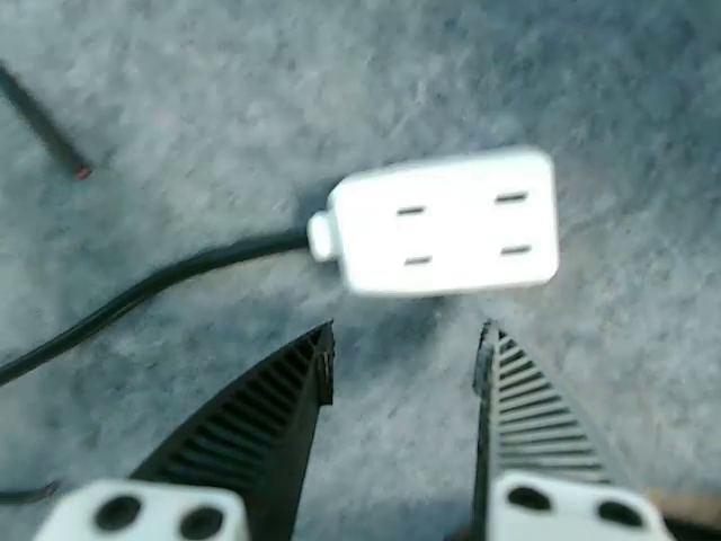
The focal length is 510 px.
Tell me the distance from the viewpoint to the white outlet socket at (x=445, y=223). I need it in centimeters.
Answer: Around 14.2 centimeters
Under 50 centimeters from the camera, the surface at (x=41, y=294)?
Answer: Yes
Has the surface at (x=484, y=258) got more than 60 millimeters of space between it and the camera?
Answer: Yes
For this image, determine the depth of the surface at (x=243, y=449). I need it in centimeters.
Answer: Around 9.1 centimeters
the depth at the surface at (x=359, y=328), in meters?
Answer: Around 0.162 meters
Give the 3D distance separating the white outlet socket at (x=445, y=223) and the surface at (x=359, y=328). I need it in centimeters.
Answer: Around 4.4 centimeters
